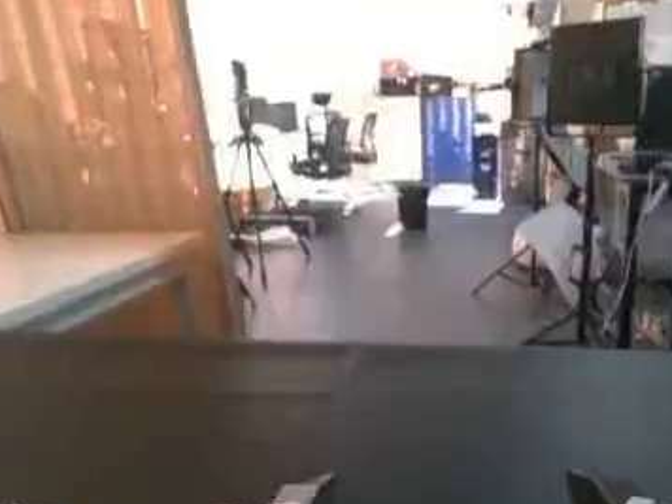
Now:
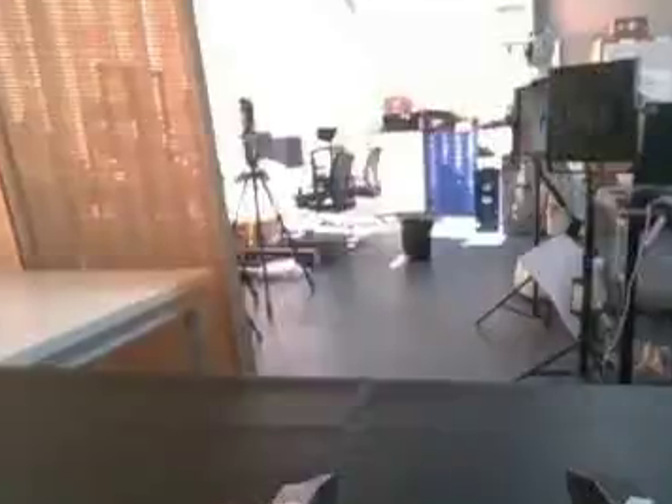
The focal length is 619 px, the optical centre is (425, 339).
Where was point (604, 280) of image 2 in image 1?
[604, 248]
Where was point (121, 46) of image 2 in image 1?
[106, 2]
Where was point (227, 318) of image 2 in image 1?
[219, 284]
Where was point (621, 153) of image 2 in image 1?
[623, 118]
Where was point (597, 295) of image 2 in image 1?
[596, 263]
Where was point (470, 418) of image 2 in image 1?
[467, 384]
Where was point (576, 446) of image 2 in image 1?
[577, 414]
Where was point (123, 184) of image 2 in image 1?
[112, 146]
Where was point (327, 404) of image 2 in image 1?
[318, 370]
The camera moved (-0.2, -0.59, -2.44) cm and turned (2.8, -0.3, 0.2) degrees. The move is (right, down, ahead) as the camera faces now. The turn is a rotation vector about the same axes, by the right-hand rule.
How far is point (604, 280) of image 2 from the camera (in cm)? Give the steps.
Match in image 1: (604, 248)
Lens distortion: small
With the camera's turn undone = (604, 248) rotated by (-2.8, 0.3, -0.2) degrees = (606, 278)
Shift in x = 606 - 604 = 2 px, too small to triangulate
Depth: about 290.3 cm
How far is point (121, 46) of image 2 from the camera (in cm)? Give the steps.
Match in image 1: (106, 2)
Lens distortion: small
With the camera's turn undone = (106, 2) rotated by (-2.8, 0.3, -0.2) degrees = (117, 42)
Shift in x = 117 - 121 = -4 px, too small to triangulate
Depth: about 130.7 cm
